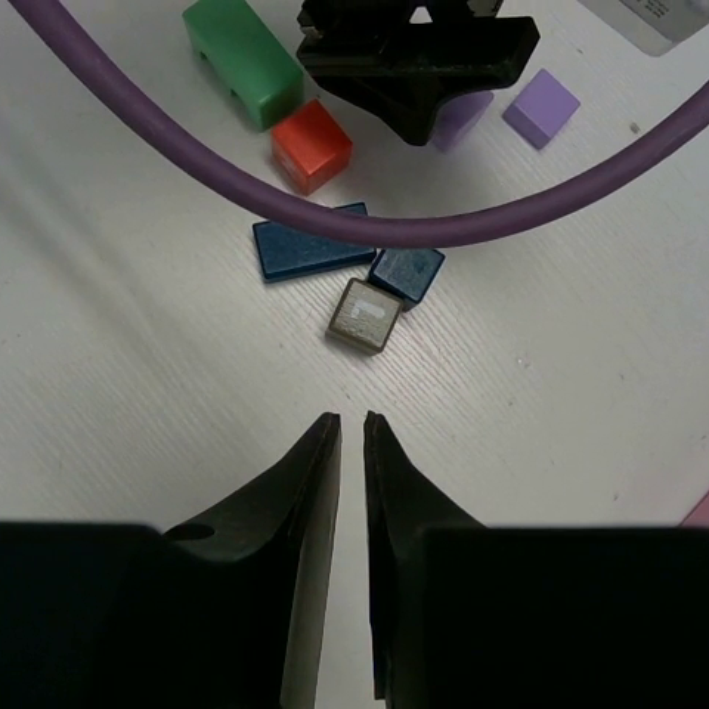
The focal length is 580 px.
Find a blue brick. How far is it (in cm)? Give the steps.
Position in the image: (403, 272)
Opposite edges: (380, 254), (431, 285)
Span in pixels = √((431 - 380)² + (285 - 254)²) = 60 px
Physical span ≈ 2.9 cm
Depth = focal length · physical span / span in pixels = 580 · 2.9 / 60 = 28.0 cm
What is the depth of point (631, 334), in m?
0.335
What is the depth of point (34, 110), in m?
0.295
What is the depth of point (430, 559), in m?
0.035
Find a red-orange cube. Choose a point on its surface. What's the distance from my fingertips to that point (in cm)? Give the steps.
Where the fingertips would meet: pixel (352, 427), depth ≈ 14.9 cm
Red-orange cube: pixel (312, 146), depth ≈ 28.5 cm
Forward = object depth - fingertip depth = 28.5 - 14.9 = 13.6 cm
Right of the fingertips ≈ -2.6 cm
Down from the fingertips ≈ -12.3 cm
Distance = √(forward² + right² + down²) = √(13.6² + (-2.6)² + (-12.3)²) = 18.5 cm
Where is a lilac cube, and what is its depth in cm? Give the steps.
Position in the image: (545, 104)
Opposite edges: (520, 133), (562, 85)
Span in pixels = √((562 - 520)² + (133 - 85)²) = 64 px
Physical span ≈ 3.4 cm
Depth = focal length · physical span / span in pixels = 580 · 3.4 / 64 = 30.8 cm
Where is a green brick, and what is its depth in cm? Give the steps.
Position in the image: (253, 65)
Opposite edges: (219, 77), (271, 34)
Span in pixels = √((271 - 219)² + (77 - 34)²) = 67 px
Physical span ≈ 3.4 cm
Depth = focal length · physical span / span in pixels = 580 · 3.4 / 67 = 29.4 cm
